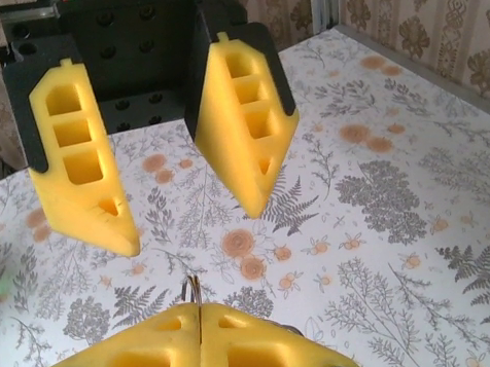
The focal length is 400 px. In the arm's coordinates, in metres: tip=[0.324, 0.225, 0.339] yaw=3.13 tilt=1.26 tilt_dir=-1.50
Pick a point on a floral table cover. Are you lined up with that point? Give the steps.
Floral table cover: pixel (380, 250)
Going straight down, the gripper lands: below the image
Error right in the image ≈ 0.133 m
Error up in the image ≈ 0.216 m
Image right, in the arm's axes = (cos(yaw), sin(yaw)) = (cos(3.13), sin(3.13)) = (-1.000, 0.012)
Image up, in the arm's axes = (-sin(yaw), cos(yaw)) = (-0.012, -1.000)
Move = error right · image right + error up · image up = 0.133 · (-1.000, 0.012) + 0.216 · (-0.012, -1.000) = (-0.136, -0.214) m
Target = tip + move = (0.324, 0.225) + (-0.136, -0.214) = (0.188, 0.011) m
Length of the move = √((-0.136)² + (-0.214)²) = 0.254 m
Lined up (within 0.02 m)? 0.254 ≥ 0.02, so no
